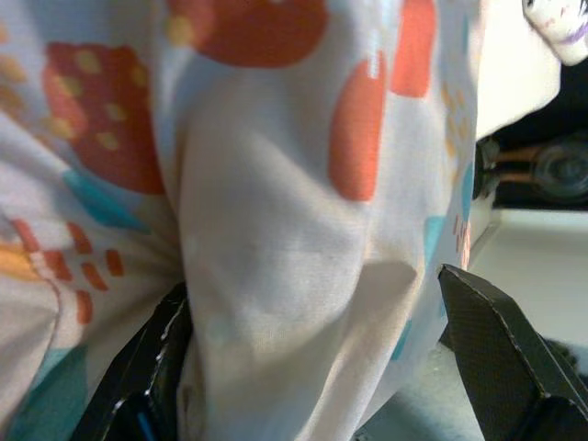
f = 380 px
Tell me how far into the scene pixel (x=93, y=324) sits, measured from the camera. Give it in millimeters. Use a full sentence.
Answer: The distance from the camera to pixel (x=93, y=324) is 90mm.
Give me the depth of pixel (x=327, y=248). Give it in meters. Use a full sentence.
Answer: Along the camera's viewing axis, pixel (x=327, y=248) is 0.076m out.
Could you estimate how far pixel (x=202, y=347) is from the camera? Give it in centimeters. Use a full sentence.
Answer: The camera is separated from pixel (x=202, y=347) by 8.1cm.
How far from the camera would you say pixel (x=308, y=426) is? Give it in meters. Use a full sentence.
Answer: Pixel (x=308, y=426) sits 0.086m from the camera.
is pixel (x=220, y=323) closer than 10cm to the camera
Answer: yes
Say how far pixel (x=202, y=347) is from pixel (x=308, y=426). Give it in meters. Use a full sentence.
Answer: The estimated distance from pixel (x=308, y=426) to pixel (x=202, y=347) is 0.031m.
